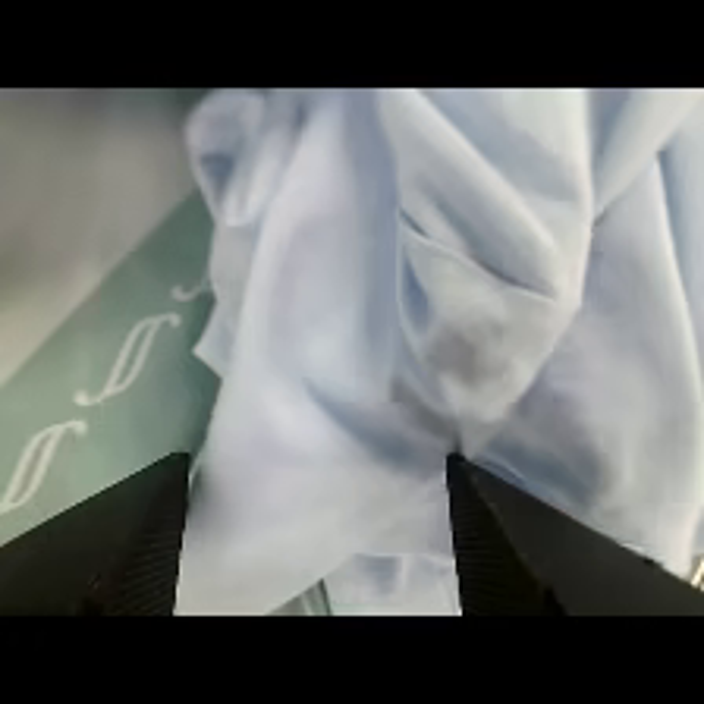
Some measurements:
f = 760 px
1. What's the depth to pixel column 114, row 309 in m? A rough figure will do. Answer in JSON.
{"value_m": 0.18}
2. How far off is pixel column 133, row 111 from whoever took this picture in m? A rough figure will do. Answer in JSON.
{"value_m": 0.18}
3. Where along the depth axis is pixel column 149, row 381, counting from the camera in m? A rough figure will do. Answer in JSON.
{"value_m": 0.19}
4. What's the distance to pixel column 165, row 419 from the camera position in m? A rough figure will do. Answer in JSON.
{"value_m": 0.19}
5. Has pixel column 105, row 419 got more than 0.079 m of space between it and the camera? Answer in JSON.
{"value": true}
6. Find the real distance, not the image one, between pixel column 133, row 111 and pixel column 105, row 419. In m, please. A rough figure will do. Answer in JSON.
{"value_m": 0.07}
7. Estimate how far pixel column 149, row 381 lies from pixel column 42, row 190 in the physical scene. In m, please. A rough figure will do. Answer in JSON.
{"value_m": 0.05}
